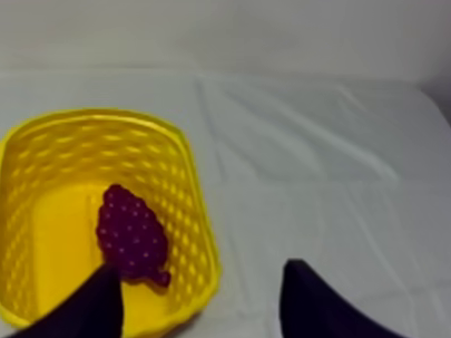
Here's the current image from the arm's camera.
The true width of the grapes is 6.3 cm.
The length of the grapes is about 9.4 cm.
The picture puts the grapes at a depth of 38.7 cm.
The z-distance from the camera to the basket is 40.7 cm.
